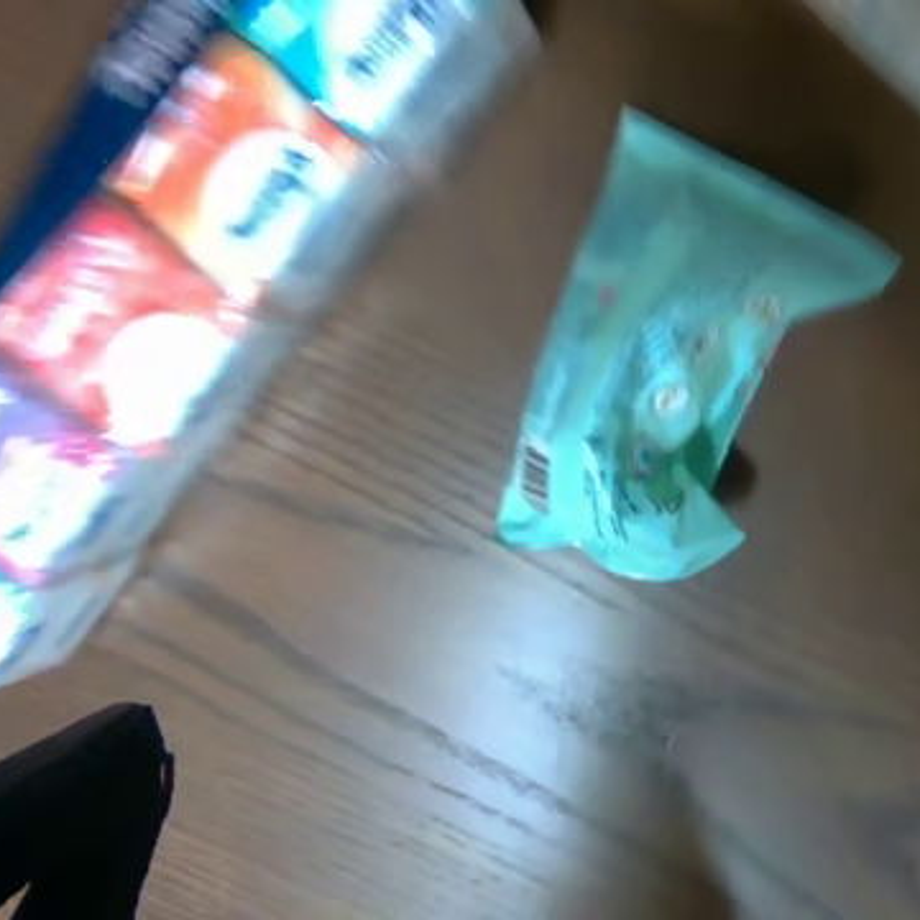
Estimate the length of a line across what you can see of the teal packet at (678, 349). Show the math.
Physical size ≈ 11.4 cm
Edges: (578, 547), (766, 179)
Size in the image = sqrt((766 - 578)^2 + (547 - 179)^2) = 413 px
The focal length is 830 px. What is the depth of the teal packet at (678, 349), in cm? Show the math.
Distance = focal length * physical size / size in the image = 830 * 11.4 / 413 = 22.9 cm
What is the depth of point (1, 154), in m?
0.28
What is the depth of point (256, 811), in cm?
30.8
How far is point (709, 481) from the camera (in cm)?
24.0
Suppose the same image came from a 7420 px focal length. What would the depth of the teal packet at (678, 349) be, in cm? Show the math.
Distance = focal length * physical size / size in the image = 7420 * 11.4 / 413 = 204.8 cm
